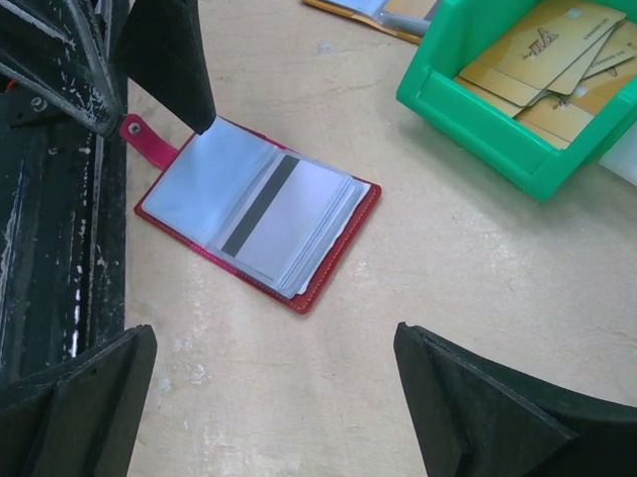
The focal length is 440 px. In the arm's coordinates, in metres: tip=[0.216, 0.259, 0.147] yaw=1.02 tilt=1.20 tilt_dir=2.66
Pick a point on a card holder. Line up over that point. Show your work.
Card holder: at (256, 158)
Spot straight below the gripper: (318, 362)
Offset right in the picture ~ -0.041 m
Offset up in the picture ~ 0.149 m
Picture right, in the arm's axes = (cos(yaw), sin(yaw)) = (cos(1.02), sin(1.02)) = (0.523, 0.852)
Picture up, in the arm's axes = (-sin(yaw), cos(yaw)) = (-0.852, 0.523)
Move = offset right * picture right + offset up * picture up = -0.041 * (0.523, 0.852) + 0.149 * (-0.852, 0.523) = (-0.148, 0.043) m
Goal = tip + move = (0.216, 0.259) + (-0.148, 0.043) = (0.068, 0.302) m
Length of the move = sqrt((-0.148)**2 + 0.043**2) = 0.154 m
Already lined up (within 0.02 m)? 0.154 >= 0.02, so no
